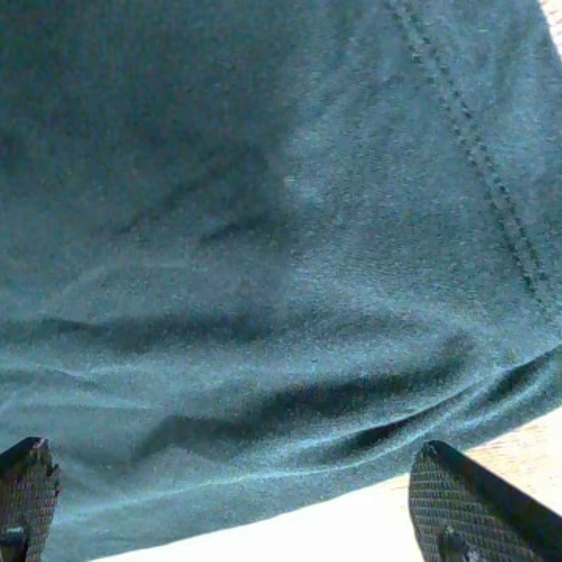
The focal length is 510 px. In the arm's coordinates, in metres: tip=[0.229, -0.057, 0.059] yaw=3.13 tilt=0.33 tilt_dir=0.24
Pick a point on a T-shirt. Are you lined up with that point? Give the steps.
T-shirt: pixel (222, 241)
Going straight down, the gripper lands at: (306, 289)
Error right in the image ~ -0.027 m
Error up in the image ~ 0.013 m
Image right, in the arm's axes = (cos(yaw), sin(yaw)) = (cos(3.13), sin(3.13)) = (-1.000, 0.012)
Image up, in the arm's axes = (-sin(yaw), cos(yaw)) = (-0.012, -1.000)
Move = error right * image right + error up * image up = -0.027 * (-1.000, 0.012) + 0.013 * (-0.012, -1.000) = (0.027, -0.013) m
Target = tip + move = (0.229, -0.057) + (0.027, -0.013) = (0.256, -0.070) m
Length of the move = sqrt(0.027**2 + (-0.013)**2) = 0.030 m
Lined up (within 0.02 m)? 0.030 >= 0.02, so no
